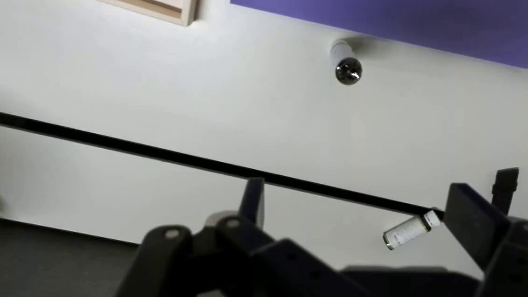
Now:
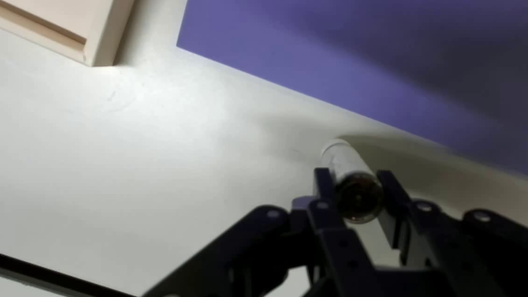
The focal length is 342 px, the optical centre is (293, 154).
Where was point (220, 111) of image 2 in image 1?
[263, 41]
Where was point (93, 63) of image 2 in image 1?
[187, 24]
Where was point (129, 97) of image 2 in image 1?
[206, 40]
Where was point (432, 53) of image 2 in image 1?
out of view
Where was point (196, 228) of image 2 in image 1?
[258, 117]
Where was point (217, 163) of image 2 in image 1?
[265, 75]
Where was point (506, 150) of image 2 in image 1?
[456, 41]
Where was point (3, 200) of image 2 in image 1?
[144, 113]
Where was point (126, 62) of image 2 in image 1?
[201, 18]
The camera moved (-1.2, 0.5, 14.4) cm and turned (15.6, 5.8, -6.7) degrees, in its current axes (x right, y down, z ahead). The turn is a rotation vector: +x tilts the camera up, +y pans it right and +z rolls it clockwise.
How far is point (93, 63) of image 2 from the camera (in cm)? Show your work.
In image 1: (187, 24)
Lens distortion: small
Without the rotation = (187, 24) rotated by (-15.6, -5.8, 6.7) degrees = (167, 107)
Disparity in x = 167 - 93 = 74 px
Pixels from centre = 167 - 293 = -126 px
Depth = (focal length · move right - pixels from centre · move ahead) / disparity = (342 · (-1.2) - (-126) · 14.4) / 74 = (-410.4 - (-1814.4)) / 74 = 1404 / 74 = 19.0 cm
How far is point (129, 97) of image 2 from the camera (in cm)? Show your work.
In image 1: (206, 40)
Lens distortion: small
Without the rotation = (206, 40) rotated by (-15.6, -5.8, 6.7) degrees = (182, 124)
Disparity in x = 182 - 129 = 53 px
Pixels from centre = 182 - 293 = -111 px
Depth = (focal length · move right - pixels from centre · move ahead) / disparity = (342 · (-1.2) - (-111) · 14.4) / 53 = (-410.4 - (-1598.4)) / 53 = 1188 / 53 = 22.4 cm
